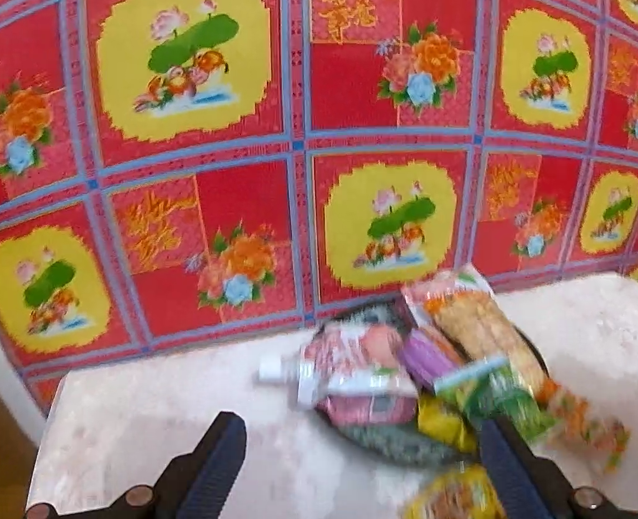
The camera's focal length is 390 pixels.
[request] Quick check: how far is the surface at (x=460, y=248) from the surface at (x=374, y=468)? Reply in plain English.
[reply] distance from the surface at (x=460, y=248) to the surface at (x=374, y=468) is roughly 8.4 inches
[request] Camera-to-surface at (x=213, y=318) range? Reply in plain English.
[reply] In this image, the depth of the surface at (x=213, y=318) is roughly 12.0 inches.
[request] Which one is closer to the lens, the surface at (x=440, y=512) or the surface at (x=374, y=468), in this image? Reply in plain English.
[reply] Comparing how far the surface at (x=440, y=512) and the surface at (x=374, y=468) are from the camera, the nearer is the surface at (x=440, y=512).
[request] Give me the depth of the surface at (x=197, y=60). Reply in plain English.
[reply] In this image, the depth of the surface at (x=197, y=60) is roughly 8.4 inches.
